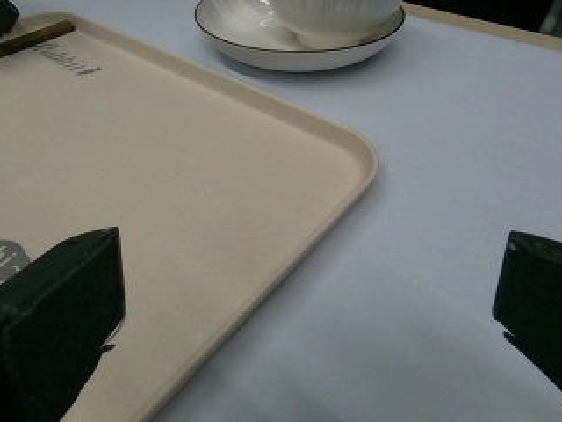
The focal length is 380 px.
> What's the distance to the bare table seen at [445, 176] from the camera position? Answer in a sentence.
The bare table seen at [445, 176] lies at roughly 22.7 centimeters from the camera.
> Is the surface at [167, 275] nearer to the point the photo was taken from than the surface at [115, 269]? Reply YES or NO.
NO.
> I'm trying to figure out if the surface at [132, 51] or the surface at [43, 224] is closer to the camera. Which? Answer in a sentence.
The nearer to the camera, of the surface at [132, 51] and the surface at [43, 224], is the surface at [43, 224].
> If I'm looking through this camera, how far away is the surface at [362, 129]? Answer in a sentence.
The image puts the surface at [362, 129] at a depth of 25.8 centimeters.
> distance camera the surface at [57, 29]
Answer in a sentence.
Looking through the camera, the surface at [57, 29] is about 35.9 centimeters away.
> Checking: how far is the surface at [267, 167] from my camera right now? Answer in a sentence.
The camera sees the surface at [267, 167] at a depth of 22.8 centimeters.
